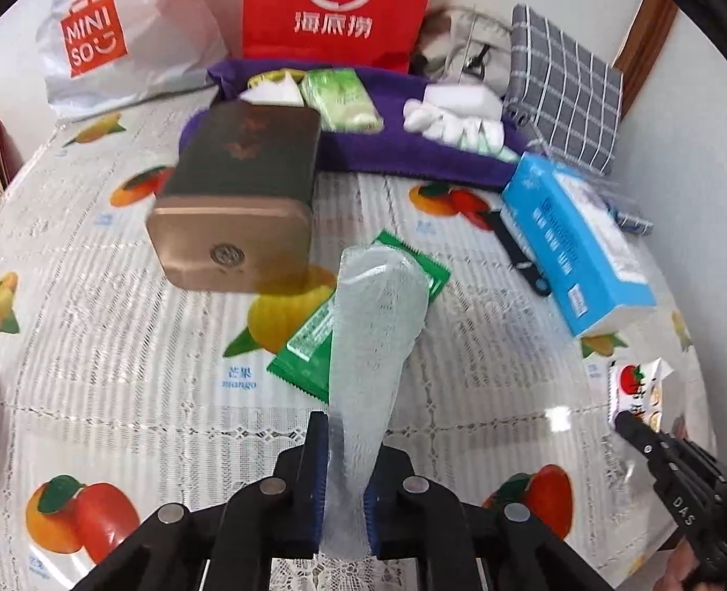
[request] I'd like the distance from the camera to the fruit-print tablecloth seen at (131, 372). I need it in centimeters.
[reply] About 13.6 cm.
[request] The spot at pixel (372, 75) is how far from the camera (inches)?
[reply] 14.1 in.
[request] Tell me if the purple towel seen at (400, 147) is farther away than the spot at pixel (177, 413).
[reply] Yep.
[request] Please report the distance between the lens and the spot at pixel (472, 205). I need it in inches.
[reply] I'd estimate 10.9 in.
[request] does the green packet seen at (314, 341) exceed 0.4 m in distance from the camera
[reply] Nope.
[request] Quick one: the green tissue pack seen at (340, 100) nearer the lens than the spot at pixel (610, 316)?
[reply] Nope.
